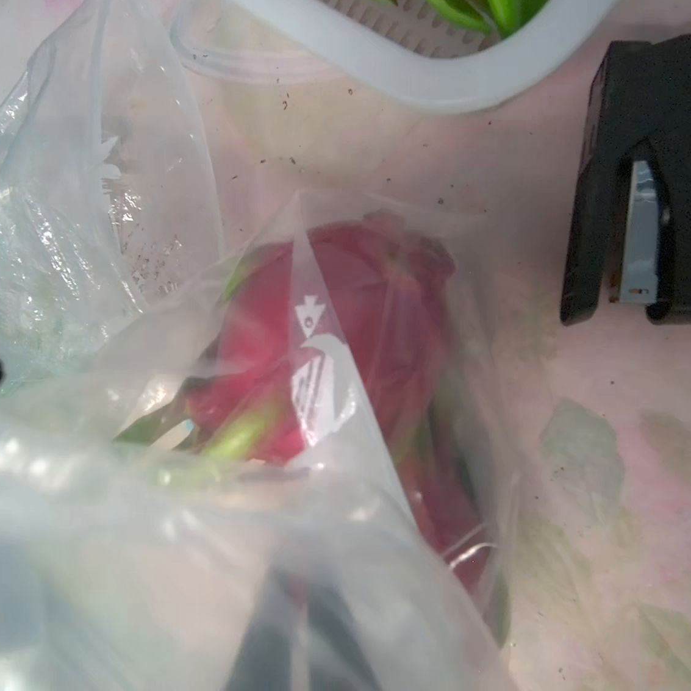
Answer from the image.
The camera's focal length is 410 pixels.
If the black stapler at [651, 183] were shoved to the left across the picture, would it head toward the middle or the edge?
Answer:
the middle
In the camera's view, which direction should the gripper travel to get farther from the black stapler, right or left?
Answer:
left
